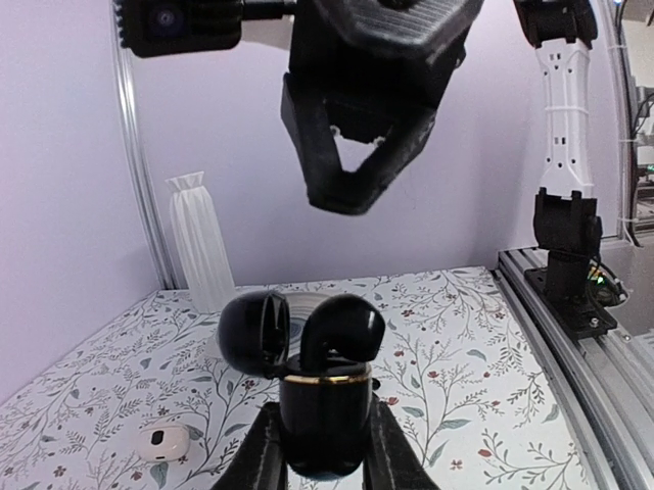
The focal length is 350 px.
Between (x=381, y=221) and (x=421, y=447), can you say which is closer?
(x=421, y=447)

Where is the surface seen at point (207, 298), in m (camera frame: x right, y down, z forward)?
(-0.199, 0.100, 0.572)

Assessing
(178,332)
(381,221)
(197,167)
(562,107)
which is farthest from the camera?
(197,167)

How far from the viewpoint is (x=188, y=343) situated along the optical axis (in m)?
0.485

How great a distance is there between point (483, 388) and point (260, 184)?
539 mm

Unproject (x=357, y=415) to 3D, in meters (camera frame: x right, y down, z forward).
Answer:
(0.007, 0.038, 0.070)

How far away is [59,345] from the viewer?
0.472 metres

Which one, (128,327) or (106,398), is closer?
(106,398)

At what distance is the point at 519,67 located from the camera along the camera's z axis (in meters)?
0.509

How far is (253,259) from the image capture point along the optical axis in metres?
0.730

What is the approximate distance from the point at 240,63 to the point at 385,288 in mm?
503

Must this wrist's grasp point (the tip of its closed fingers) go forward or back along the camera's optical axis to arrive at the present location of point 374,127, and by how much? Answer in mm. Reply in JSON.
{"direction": "forward", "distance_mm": 46}

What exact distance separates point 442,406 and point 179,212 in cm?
46.9

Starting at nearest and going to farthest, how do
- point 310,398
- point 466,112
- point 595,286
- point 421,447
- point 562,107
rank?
point 310,398 < point 421,447 < point 562,107 < point 595,286 < point 466,112

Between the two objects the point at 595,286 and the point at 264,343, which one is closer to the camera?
the point at 264,343

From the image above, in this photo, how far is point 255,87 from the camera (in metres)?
0.620

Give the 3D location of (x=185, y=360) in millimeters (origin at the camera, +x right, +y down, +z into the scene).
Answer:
(-191, 167, 437)

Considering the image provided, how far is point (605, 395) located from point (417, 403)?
0.186m

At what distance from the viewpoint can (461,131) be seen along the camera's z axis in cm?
57.0

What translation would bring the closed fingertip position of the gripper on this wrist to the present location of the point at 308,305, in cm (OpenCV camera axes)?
(-2.4, 4.8, 43.4)

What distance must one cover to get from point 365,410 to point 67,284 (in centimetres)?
64.8

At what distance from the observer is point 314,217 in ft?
2.212

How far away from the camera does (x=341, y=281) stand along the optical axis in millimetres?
632

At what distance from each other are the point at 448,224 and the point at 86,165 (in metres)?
0.715

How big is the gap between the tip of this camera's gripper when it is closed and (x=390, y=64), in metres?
0.133

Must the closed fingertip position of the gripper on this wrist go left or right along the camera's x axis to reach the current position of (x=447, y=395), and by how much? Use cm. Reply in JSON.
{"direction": "right", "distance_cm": 11.8}

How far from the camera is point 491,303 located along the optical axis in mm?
447
